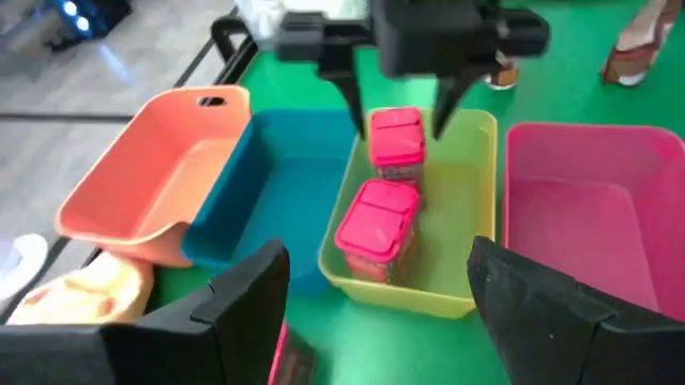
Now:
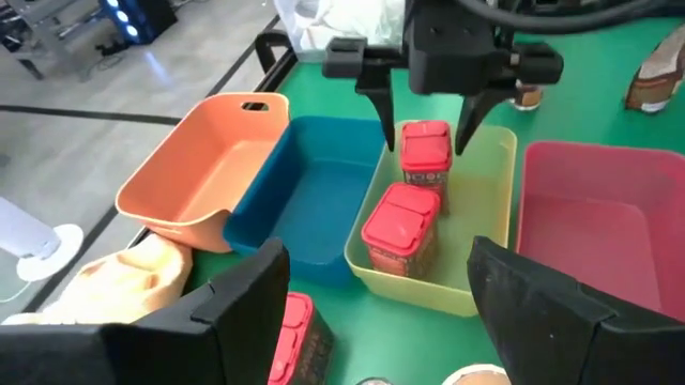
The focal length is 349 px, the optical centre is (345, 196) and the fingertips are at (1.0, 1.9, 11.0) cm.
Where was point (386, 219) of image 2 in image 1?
[362, 222]
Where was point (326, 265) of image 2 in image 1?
[301, 276]
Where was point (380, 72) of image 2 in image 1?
[344, 52]
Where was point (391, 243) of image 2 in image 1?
[368, 248]
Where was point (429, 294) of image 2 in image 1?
[413, 300]
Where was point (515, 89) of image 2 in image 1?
[496, 63]
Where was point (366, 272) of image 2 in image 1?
[344, 281]
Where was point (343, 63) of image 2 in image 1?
[300, 44]
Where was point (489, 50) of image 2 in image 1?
[471, 19]
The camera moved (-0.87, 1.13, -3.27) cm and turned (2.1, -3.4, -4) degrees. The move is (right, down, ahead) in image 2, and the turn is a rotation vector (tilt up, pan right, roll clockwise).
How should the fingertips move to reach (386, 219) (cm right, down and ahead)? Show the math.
Same point in image 1: (362, 222)
Lens distortion: small
Corrected for the turn = (362, 222) rotated by (-2.1, 3.4, 4) degrees = (381, 237)
Parallax in y = 237 - 219 = 18 px
Pixels from centre = 237 - 196 = 41 px
Depth = (focal length * move down - pixels from centre * move ahead) / parallax = (349 * 1.13 - 41 * (-3.27)) / 18 = (394.37 - (-134.07)) / 18 = 528.44 / 18 = 29.4 cm
Right of the camera = (x - centre x) * depth / focal length = (386 - 345) * 29.4 / 349 = 3.5 cm
Down from the camera = (y - centre y) * depth / focal length = (219 - 196) * 29.4 / 349 = 1.9 cm
Offset = (right, down, depth) - fingertips = (3.5, 1.9, 29.4) - (1.0, 1.9, 11.0) = (2.5, 0.0, 18.4) cm
Between the fingers? no
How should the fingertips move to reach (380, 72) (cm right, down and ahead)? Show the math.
Same point in image 1: (344, 52)
Lens distortion: small
Corrected for the turn = (344, 52) rotated by (-2.1, 3.4, 4) degrees = (374, 67)
Parallax in x = 374 - 380 = -6 px, too small to triangulate
Depth ≈ 27.4 cm
Right of the camera = (x - centre x) * depth / focal length = (380 - 345) * 27.4 / 349 = 2.7 cm
Down from the camera = (y - centre y) * depth / focal length = (72 - 196) * 27.4 / 349 = -9.7 cm
Offset = (right, down, depth) - fingertips = (2.7, -9.7, 27.4) - (1.0, 1.9, 11.0) = (1.7, -11.6, 16.4) cm
Between the fingers? no
